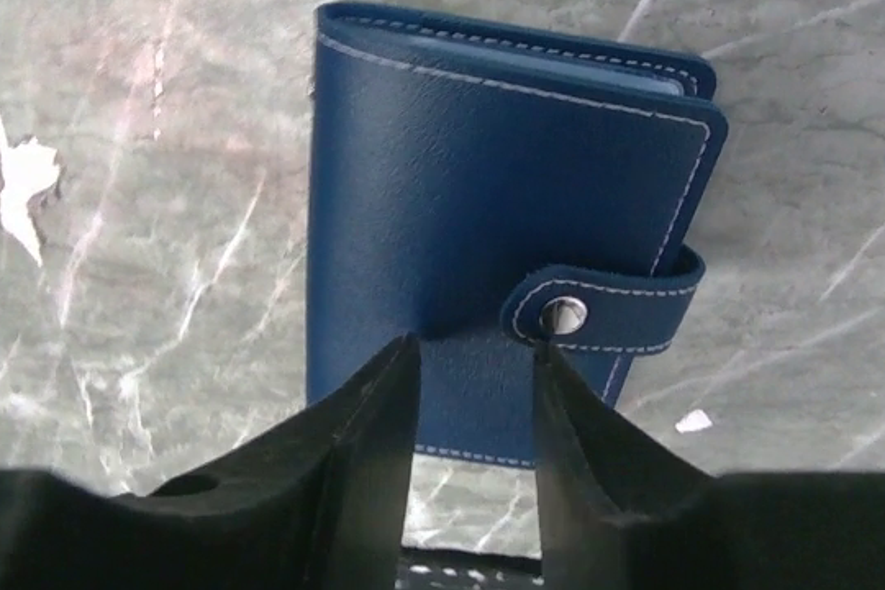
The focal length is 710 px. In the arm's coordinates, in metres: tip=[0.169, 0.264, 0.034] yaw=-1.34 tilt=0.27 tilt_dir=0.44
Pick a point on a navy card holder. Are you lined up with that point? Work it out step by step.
Navy card holder: at (518, 143)
Where the gripper would land: (474, 334)
Offset right in the image ≈ 0.008 m
Offset up in the image ≈ 0.044 m
Image right, in the arm's axes = (cos(yaw), sin(yaw)) = (cos(-1.34), sin(-1.34)) = (0.229, -0.973)
Image up, in the arm's axes = (-sin(yaw), cos(yaw)) = (0.973, 0.229)
Move = offset right × image right + offset up × image up = 0.008 × (0.229, -0.973) + 0.044 × (0.973, 0.229) = (0.045, 0.002) m
Goal = tip + move = (0.169, 0.264) + (0.045, 0.002) = (0.214, 0.266) m
Distance to move = √(0.045² + 0.002²) = 0.045 m
Lined up (within 0.02 m)? 0.045 ≥ 0.02, so no
